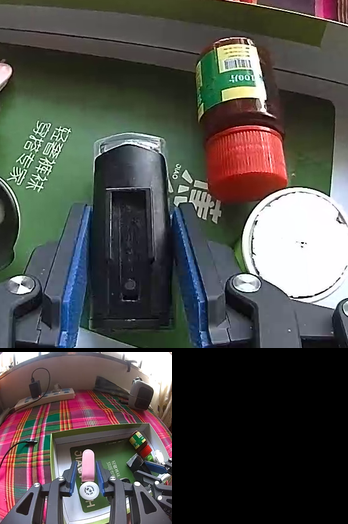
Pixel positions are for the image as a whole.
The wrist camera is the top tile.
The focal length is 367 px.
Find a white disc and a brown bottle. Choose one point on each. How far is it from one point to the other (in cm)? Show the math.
White disc: pixel (301, 244), depth ≈ 8.8 cm
Brown bottle: pixel (241, 117), depth ≈ 11.5 cm
Difference in the image plane ≈ 3.6 cm
Depth difference = 11.5 - 8.8 = 2.7 cm
Straight-line distance = sqrt(difference in the image plane^2 + depth difference^2) = sqrt(3.6^2 + 2.7^2) = 4.5 cm
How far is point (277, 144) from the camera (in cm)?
11.2
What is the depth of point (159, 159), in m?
0.122
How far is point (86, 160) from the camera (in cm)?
14.8
